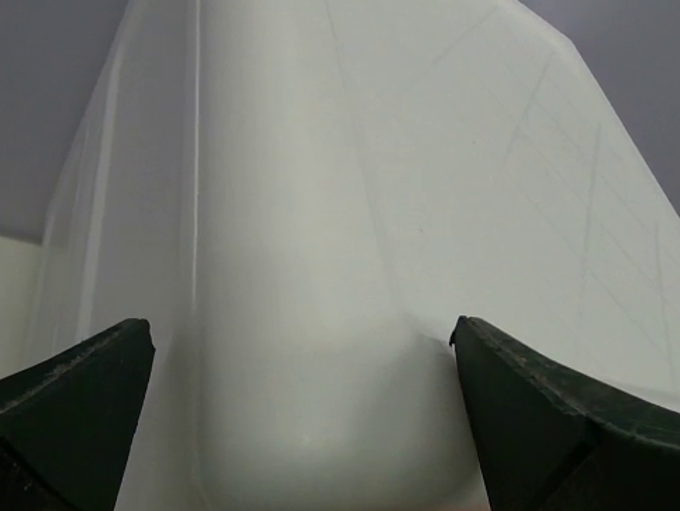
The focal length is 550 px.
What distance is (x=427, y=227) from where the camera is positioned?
195 mm

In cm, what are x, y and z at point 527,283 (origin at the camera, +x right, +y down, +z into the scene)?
(7.0, 1.1, 20.8)

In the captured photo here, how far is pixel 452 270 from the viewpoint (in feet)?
0.609

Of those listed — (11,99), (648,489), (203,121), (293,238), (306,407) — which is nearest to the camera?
(648,489)

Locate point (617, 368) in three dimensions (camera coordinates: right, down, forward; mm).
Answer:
(108, 44, 216)

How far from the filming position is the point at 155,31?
294 mm

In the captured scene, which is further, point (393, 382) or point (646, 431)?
point (393, 382)

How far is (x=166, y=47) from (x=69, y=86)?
247mm

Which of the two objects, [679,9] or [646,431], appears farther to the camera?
[679,9]

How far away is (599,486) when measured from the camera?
0.073 metres

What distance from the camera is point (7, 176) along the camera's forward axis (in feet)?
1.732

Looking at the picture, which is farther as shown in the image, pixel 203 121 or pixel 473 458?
pixel 203 121

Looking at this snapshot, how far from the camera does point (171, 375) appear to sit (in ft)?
0.498

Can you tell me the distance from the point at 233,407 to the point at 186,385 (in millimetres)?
20

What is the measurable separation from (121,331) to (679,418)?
112 millimetres

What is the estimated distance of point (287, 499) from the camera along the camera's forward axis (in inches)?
4.77

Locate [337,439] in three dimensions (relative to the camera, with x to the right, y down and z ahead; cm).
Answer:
(-0.1, 4.2, 12.6)

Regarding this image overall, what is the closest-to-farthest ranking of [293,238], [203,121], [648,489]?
[648,489]
[293,238]
[203,121]

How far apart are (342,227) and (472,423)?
0.067m

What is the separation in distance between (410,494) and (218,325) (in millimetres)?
63

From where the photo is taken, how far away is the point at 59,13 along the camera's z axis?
0.404 m

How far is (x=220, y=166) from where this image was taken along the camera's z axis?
0.170 meters

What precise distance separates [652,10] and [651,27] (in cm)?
2.0
